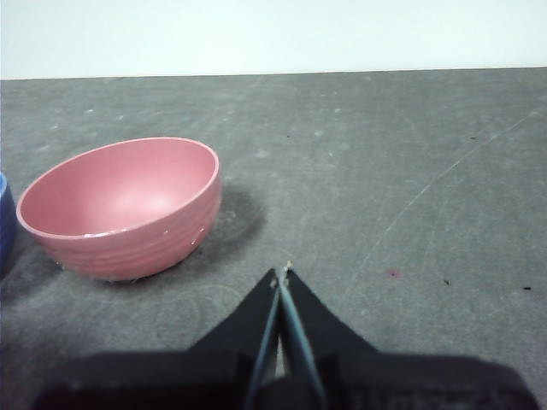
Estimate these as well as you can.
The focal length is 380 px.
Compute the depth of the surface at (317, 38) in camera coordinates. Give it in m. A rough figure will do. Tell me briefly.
About 0.72 m from the camera.
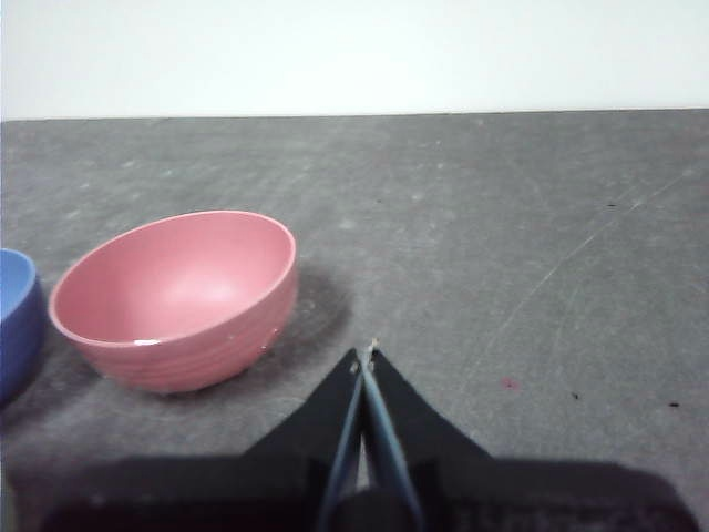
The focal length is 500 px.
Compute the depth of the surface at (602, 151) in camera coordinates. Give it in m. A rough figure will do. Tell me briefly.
About 0.59 m from the camera.
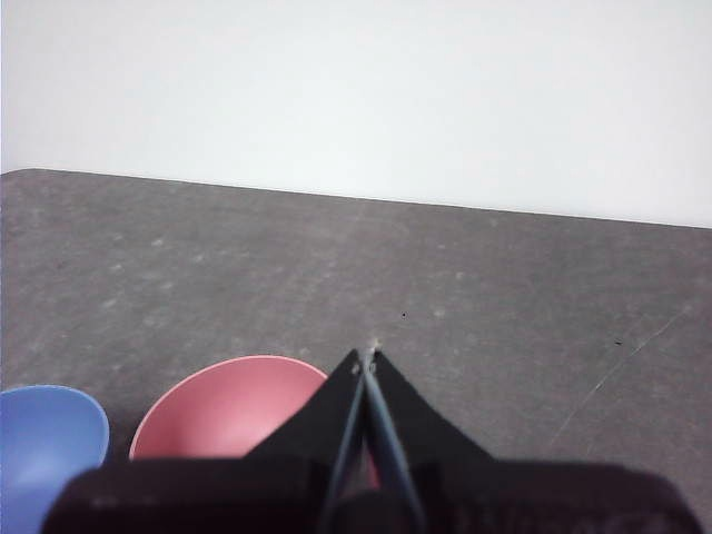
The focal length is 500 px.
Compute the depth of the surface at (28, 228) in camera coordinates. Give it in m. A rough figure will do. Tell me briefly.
About 0.75 m from the camera.
